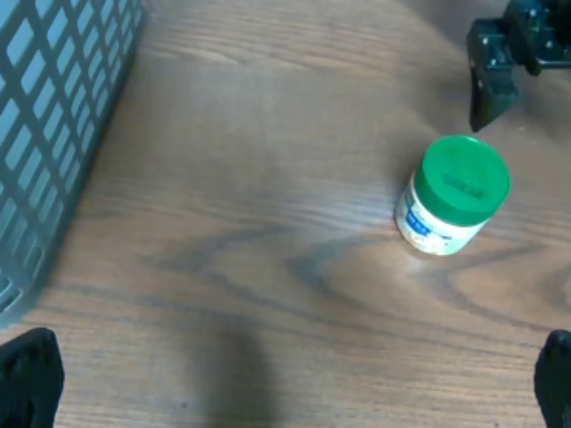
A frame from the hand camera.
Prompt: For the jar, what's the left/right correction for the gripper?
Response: 11 cm right.

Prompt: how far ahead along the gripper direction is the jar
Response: 24 cm.

